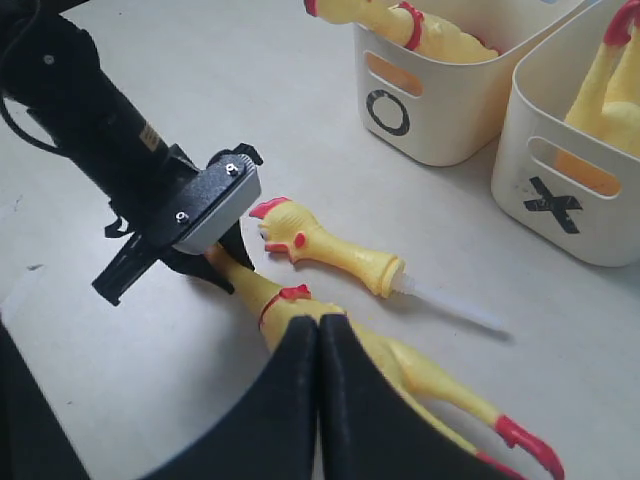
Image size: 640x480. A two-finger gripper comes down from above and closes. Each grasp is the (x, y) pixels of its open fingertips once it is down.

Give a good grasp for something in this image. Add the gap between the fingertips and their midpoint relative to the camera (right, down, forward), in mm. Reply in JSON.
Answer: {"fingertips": [[319, 278], [347, 236]], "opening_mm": 56, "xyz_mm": [15, 37, 485]}

